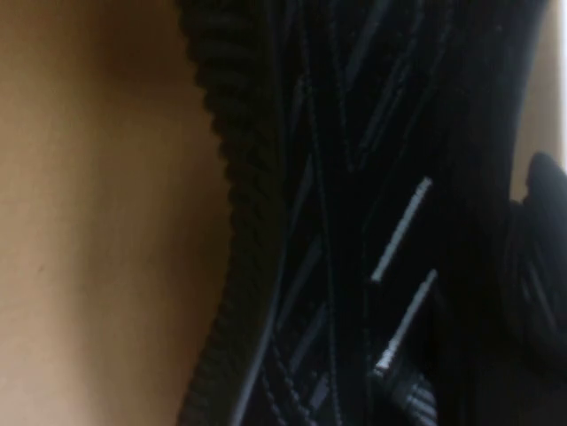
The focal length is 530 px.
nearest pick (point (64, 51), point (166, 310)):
Point (64, 51)
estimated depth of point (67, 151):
19.1 cm
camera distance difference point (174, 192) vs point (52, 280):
3.3 cm
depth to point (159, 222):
21.7 cm
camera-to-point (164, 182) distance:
21.8 cm
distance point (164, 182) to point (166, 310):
5.3 cm
